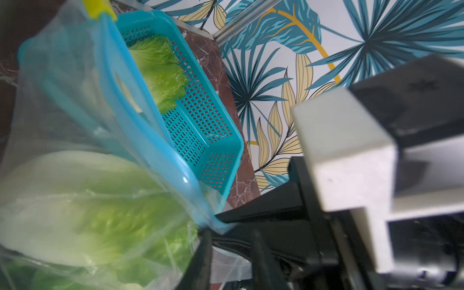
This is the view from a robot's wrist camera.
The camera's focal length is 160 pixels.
- How far left or right, up or down, and forward or back must the fingertips move to reach the cabbage at 152,52? Answer in inches.
- The fingertips need to go 6in left, 4in up and 11in forward.
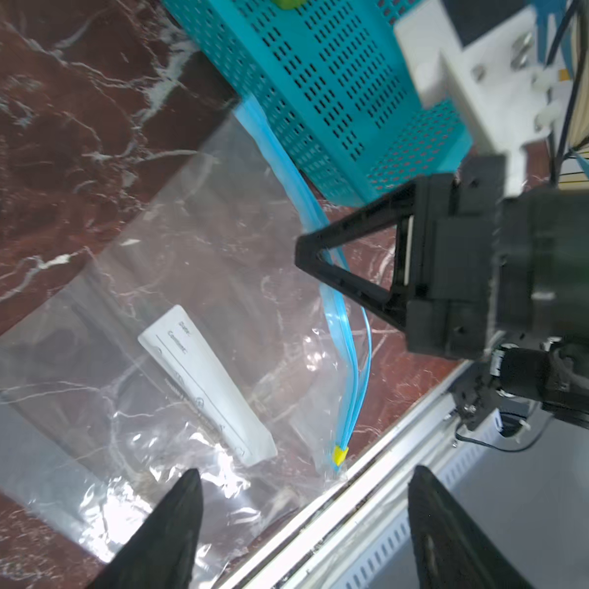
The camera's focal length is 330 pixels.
- How far left or right, up or down, and forward or back must the fingertips move to reach the blue basket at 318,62? Answer in inches.
- The fingertips need to go 1in right, 5in up and 14in forward.
